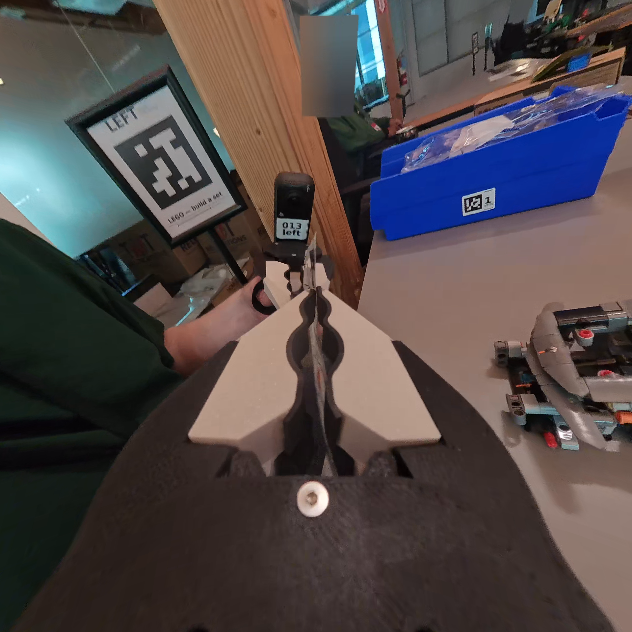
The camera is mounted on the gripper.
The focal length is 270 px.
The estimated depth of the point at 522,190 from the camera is 0.355 metres.
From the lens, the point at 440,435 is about 0.065 metres away.
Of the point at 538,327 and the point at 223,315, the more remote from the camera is the point at 223,315.
